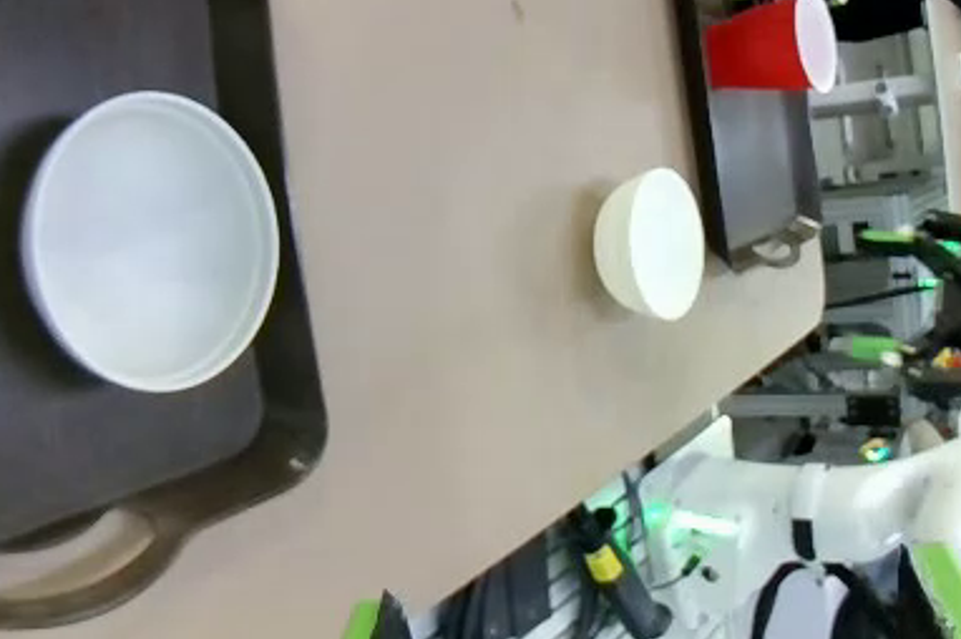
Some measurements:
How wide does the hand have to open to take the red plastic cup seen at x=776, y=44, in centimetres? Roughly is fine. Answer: 8 cm
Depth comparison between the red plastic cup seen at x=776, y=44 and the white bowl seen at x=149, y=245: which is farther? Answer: The red plastic cup
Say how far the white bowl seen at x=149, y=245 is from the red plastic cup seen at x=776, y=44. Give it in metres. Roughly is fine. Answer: 0.59 m
